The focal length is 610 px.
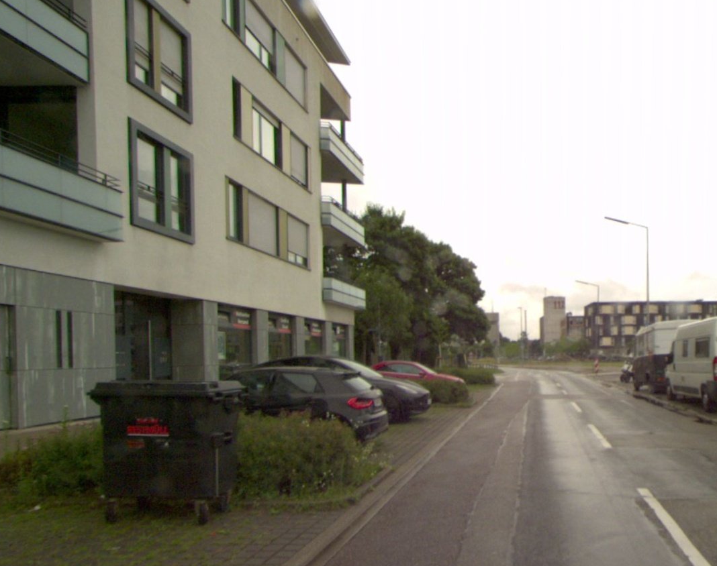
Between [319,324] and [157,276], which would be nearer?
[157,276]

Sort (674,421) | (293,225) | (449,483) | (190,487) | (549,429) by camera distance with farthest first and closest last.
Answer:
(293,225) → (674,421) → (549,429) → (449,483) → (190,487)

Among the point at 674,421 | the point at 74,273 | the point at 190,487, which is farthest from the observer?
the point at 74,273

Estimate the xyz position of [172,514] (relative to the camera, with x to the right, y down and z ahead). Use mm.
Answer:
(-1846, 2452, 6933)

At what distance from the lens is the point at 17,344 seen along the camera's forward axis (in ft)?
45.9

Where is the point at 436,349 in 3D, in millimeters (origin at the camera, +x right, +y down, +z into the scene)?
(10128, 8171, 76816)

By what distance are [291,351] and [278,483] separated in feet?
67.0

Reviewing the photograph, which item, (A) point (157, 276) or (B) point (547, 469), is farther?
(A) point (157, 276)

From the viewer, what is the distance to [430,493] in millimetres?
7372

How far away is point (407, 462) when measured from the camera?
9.66m

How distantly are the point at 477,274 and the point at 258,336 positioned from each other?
44300 millimetres

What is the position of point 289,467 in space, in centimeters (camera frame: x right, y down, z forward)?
(-70, 204, 702)

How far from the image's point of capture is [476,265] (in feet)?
215

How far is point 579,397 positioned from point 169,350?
527 inches

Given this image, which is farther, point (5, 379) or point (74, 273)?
point (74, 273)

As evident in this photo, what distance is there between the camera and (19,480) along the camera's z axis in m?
7.68

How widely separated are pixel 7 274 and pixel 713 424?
578 inches

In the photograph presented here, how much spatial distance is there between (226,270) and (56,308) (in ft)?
23.7

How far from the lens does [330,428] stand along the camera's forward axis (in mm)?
8590

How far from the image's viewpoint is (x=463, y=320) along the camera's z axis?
2416 inches

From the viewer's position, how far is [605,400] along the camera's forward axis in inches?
753

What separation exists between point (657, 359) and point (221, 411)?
18.4m

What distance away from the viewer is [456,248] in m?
65.8
